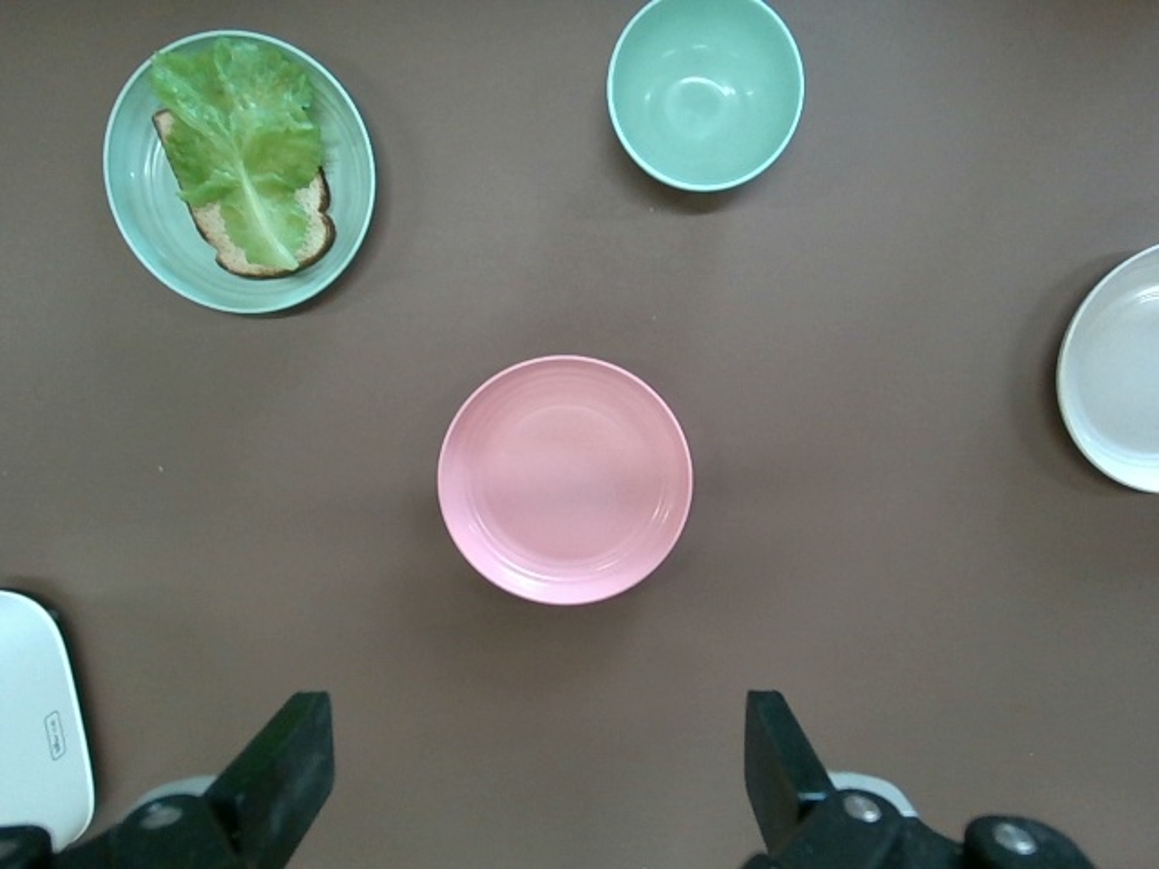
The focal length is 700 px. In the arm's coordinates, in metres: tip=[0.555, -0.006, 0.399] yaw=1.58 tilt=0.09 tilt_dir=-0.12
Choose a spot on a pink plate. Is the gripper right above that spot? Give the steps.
Pink plate: pixel (565, 462)
Where the gripper would land: (578, 432)
Gap right in the image ≈ -0.010 m
Gap up in the image ≈ -0.025 m
Image right, in the arm's axes = (cos(yaw), sin(yaw)) = (cos(1.58), sin(1.58)) = (-0.009, 1.000)
Image up, in the arm's axes = (-sin(yaw), cos(yaw)) = (-1.000, -0.009)
Move = gap right * image right + gap up * image up = -0.010 * (-0.009, 1.000) + (-0.025) * (-1.000, -0.009) = (0.025, -0.010) m
Target = tip + move = (0.555, -0.006) + (0.025, -0.010) = (0.580, -0.016) m
Distance to move = sqrt(0.025^2 + (-0.010)^2) = 0.027 m
Lined up (within 0.02 m)? 0.027 >= 0.02, so no
